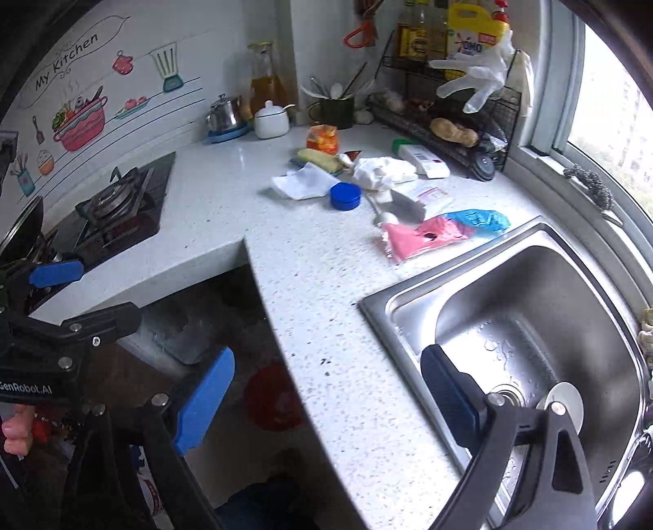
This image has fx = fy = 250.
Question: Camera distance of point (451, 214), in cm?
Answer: 28.1 centimeters

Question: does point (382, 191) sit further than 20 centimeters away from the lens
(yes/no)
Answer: yes

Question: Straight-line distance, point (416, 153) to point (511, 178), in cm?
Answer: 24.4 centimeters

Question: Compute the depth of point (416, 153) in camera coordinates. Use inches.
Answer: 15.7 inches

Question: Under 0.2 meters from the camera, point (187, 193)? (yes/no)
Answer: no

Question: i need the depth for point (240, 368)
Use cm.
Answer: 75.8 centimeters

